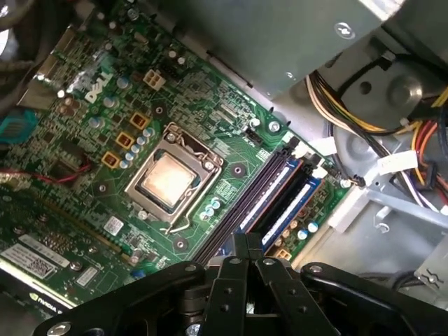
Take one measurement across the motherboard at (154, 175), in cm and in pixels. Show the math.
Real span ≈ 18.1 cm
Edge pixels: (51, 304), (230, 81)
Span in the image = √((230 − 51)² + (304 − 81)²) = 286 px
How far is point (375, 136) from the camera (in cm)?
21.4
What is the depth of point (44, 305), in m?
0.15
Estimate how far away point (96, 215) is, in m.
0.22
